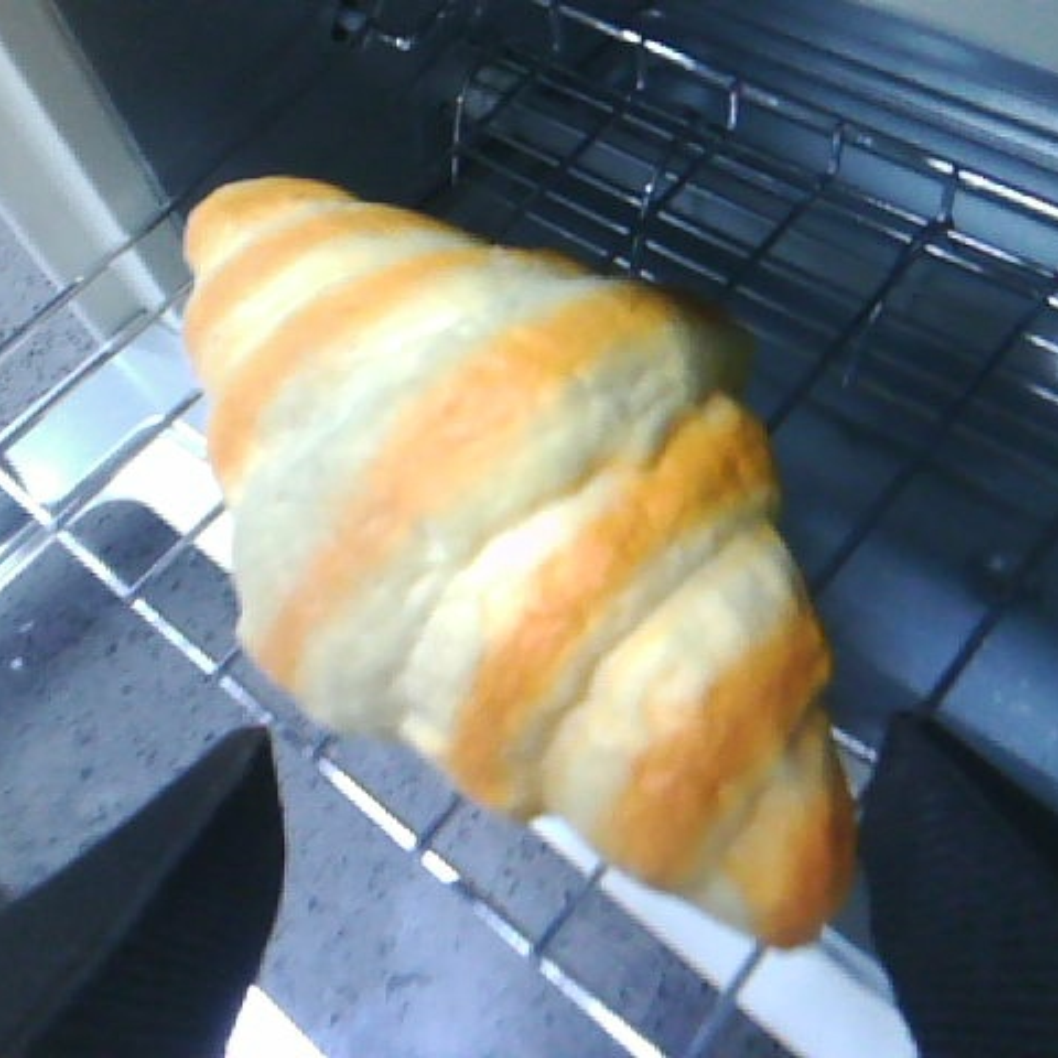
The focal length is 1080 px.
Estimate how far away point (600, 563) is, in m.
0.131
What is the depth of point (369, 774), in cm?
24.2
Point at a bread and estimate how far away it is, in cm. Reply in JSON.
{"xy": [497, 472], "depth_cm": 13.5}
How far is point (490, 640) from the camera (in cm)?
13.1
